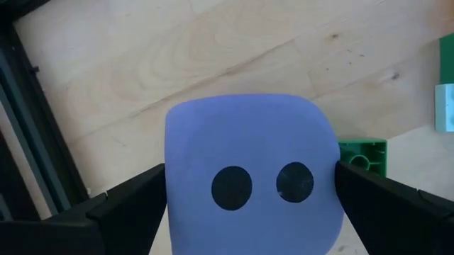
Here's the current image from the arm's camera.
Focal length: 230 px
Would at least one of these be false in the camera view: 'the green brick seen at (363,157) is left of the gripper', 'the gripper is right of the green brick seen at (363,157)'?

yes

In this photo, which way should my eyes move to go from the purple die seen at (252,173) to the green brick seen at (363,157), right or left?

right

